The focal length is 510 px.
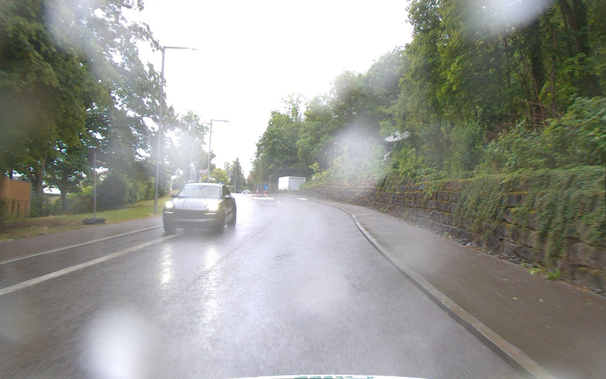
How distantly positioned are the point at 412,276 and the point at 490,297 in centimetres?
193

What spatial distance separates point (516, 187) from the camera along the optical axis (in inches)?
466

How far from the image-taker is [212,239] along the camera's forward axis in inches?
622

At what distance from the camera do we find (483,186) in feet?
45.7

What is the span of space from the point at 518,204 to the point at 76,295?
359 inches

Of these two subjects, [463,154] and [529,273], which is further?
[463,154]

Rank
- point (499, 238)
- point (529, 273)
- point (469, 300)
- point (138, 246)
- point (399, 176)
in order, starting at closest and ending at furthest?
point (469, 300)
point (529, 273)
point (499, 238)
point (138, 246)
point (399, 176)

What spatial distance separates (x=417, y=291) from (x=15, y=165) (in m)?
12.5

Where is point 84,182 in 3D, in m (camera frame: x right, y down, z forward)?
(-14.98, -0.26, 34.13)

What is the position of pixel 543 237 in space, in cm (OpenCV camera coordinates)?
(448, 93, 970)

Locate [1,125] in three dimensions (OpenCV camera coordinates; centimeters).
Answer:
(-839, -160, 1393)

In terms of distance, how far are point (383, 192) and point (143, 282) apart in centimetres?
2899

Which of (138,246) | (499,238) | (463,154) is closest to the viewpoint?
(499,238)

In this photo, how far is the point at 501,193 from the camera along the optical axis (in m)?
12.8

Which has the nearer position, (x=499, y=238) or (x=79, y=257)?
(x=79, y=257)

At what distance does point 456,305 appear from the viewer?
6676 millimetres

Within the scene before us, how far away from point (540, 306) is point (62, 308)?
626cm

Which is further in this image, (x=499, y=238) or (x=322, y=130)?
(x=322, y=130)

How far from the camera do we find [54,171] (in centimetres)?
3008

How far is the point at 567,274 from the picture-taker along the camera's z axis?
8670 mm

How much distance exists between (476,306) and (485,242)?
6.38 metres

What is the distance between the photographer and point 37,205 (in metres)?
29.0

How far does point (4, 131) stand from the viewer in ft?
40.1
